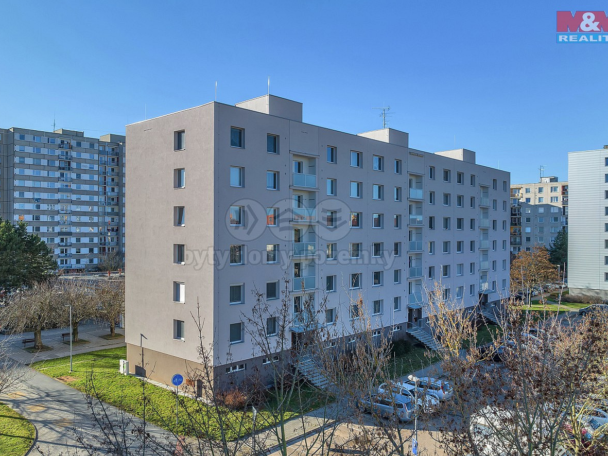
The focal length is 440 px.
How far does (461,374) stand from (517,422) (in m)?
2.80

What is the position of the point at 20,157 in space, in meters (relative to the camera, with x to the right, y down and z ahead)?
(-45.26, -11.21, 69.52)

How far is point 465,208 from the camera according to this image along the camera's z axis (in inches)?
1668

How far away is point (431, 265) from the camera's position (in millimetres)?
37743

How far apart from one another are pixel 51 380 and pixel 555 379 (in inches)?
1037

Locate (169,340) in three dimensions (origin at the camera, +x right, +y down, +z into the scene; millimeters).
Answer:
(-7397, 6193, 24003)

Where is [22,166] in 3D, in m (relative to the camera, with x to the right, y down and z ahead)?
(-44.97, -9.82, 69.57)

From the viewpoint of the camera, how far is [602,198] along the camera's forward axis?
56103 mm

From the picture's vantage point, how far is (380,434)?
796 cm

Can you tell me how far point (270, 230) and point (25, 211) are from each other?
62600mm

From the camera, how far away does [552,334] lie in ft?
31.3

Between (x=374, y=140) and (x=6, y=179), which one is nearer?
(x=374, y=140)

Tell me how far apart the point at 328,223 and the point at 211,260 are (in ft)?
30.0

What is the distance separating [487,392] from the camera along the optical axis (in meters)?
7.74

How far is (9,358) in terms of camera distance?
93.5 ft

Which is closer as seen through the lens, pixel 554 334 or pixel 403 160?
pixel 554 334

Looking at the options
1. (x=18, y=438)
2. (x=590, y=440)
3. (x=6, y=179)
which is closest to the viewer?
(x=590, y=440)

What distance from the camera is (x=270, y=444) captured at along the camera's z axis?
17.3 m

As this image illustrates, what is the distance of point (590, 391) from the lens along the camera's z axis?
34.8ft

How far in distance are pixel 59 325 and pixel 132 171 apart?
14.1 meters

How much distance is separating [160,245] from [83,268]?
194ft

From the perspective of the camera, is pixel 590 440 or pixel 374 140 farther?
pixel 374 140

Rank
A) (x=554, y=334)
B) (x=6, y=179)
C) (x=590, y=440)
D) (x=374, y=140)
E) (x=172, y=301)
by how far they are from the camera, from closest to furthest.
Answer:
(x=590, y=440) → (x=554, y=334) → (x=172, y=301) → (x=374, y=140) → (x=6, y=179)
